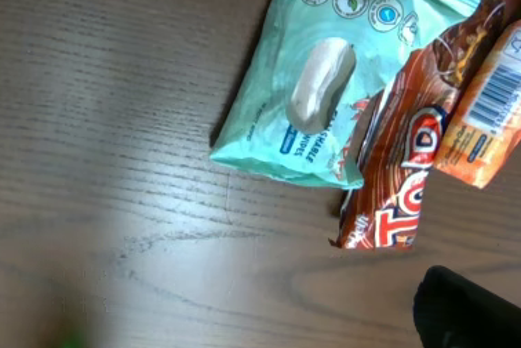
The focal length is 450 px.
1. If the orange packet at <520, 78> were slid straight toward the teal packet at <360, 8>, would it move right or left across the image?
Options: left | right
left
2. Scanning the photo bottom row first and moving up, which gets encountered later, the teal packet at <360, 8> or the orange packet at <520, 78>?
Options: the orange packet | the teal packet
the teal packet
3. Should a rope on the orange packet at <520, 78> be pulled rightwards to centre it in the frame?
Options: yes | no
no
